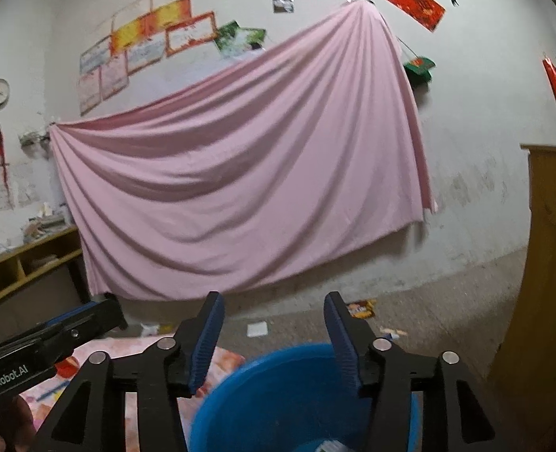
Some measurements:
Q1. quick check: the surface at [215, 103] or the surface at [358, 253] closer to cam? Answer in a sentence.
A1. Of the surface at [358, 253] and the surface at [215, 103], the one nearer the lens is the surface at [215, 103].

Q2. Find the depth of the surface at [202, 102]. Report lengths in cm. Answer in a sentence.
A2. The range from the camera to the surface at [202, 102] is 92.6 centimeters.

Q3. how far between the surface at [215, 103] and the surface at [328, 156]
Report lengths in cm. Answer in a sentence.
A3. From the surface at [215, 103] to the surface at [328, 156] it is 53.0 centimeters.

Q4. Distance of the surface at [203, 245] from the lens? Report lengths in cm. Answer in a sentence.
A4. The distance from the camera to the surface at [203, 245] comes out to 104.6 centimeters.

